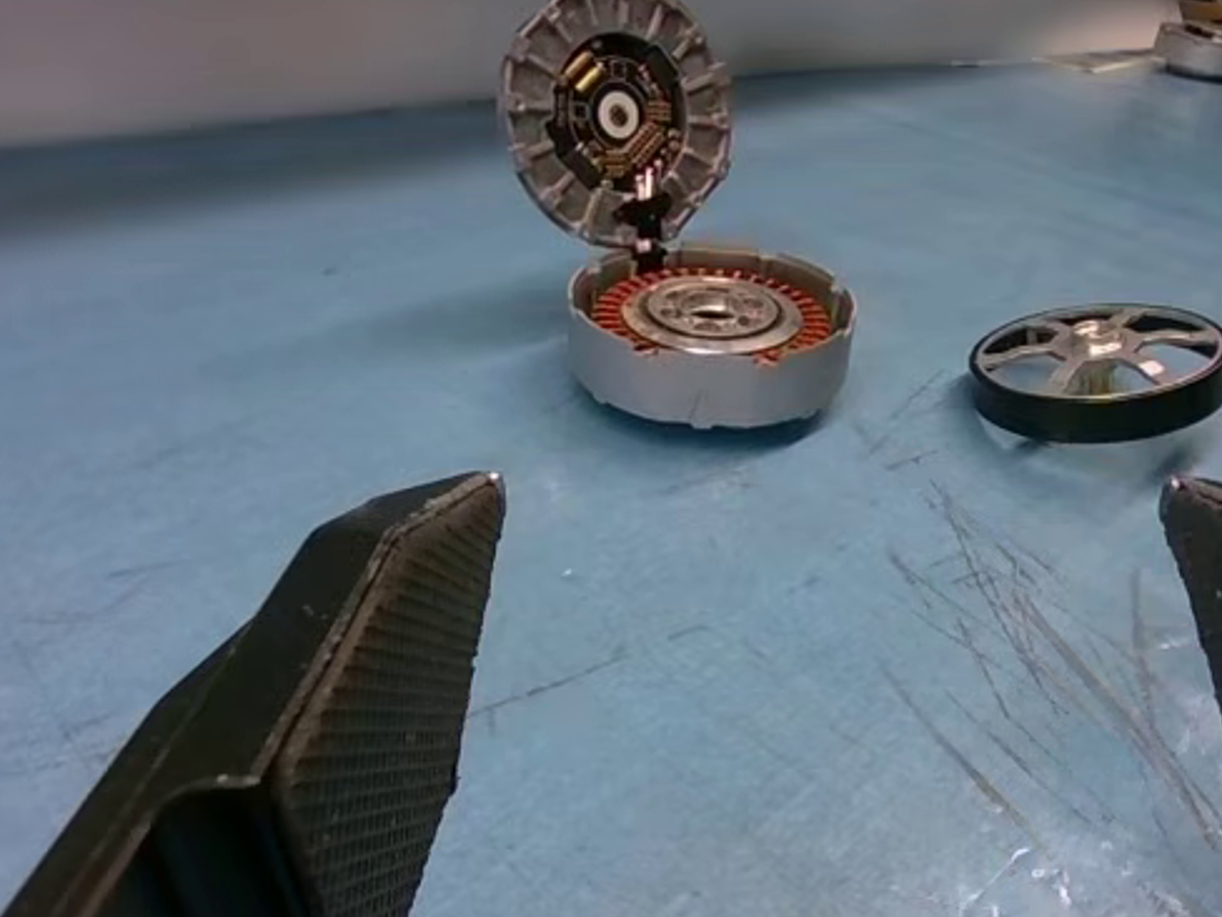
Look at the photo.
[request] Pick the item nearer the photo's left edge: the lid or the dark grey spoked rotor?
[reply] The lid.
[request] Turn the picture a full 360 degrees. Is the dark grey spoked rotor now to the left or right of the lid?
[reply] Right.
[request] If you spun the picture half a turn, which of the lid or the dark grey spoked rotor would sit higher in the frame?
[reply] The dark grey spoked rotor.
